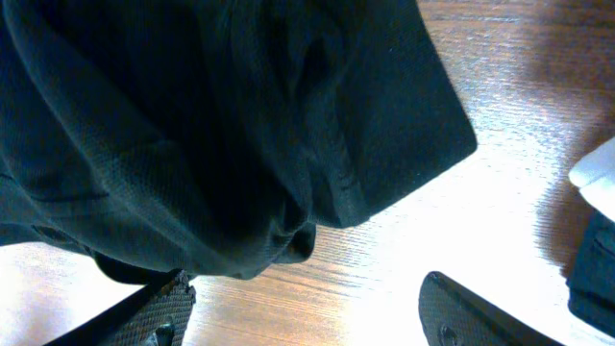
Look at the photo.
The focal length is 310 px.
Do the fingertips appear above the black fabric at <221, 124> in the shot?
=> no
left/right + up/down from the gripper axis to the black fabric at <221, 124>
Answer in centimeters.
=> 3.6 to the left / 3.4 up
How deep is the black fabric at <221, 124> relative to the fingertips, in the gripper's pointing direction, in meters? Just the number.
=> 0.058
